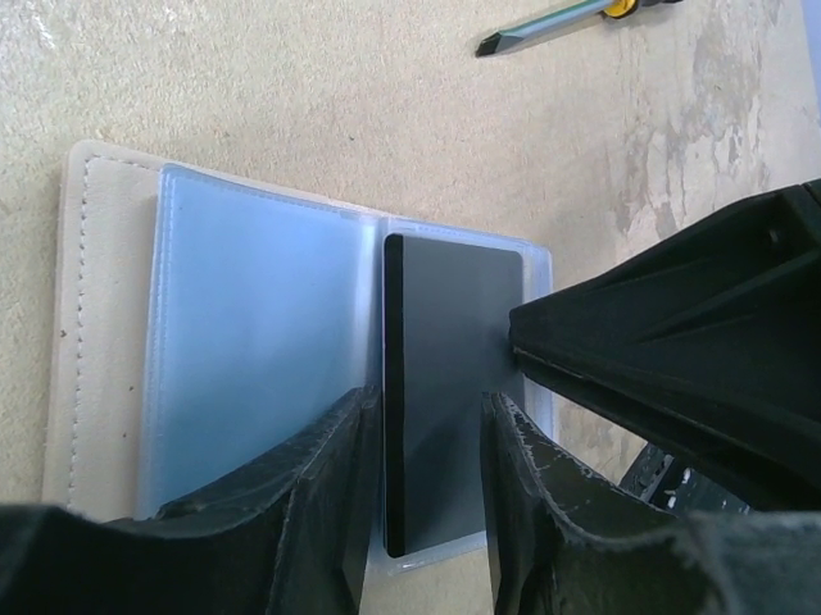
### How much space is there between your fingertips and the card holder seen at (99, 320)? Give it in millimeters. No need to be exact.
I estimate 78mm.

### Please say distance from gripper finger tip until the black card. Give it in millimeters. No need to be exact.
Close to 25mm.

